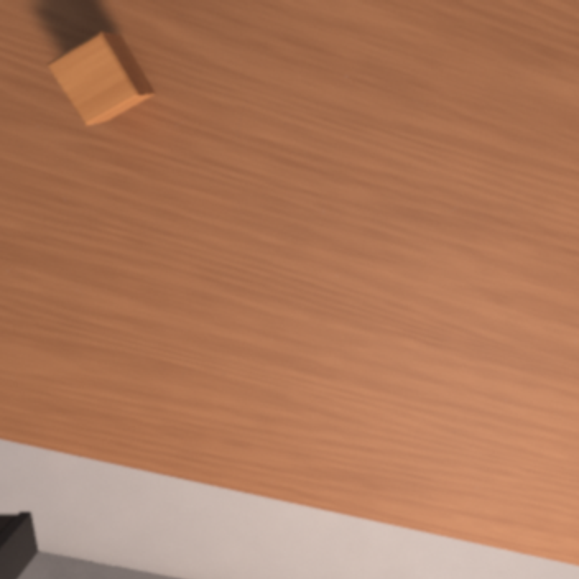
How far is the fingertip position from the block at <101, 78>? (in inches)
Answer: The fingertips are 9.7 inches from the block at <101, 78>.
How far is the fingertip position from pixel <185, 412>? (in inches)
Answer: The fingertips are 11.3 inches from pixel <185, 412>.
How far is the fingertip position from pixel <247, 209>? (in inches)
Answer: The fingertips are 9.7 inches from pixel <247, 209>.
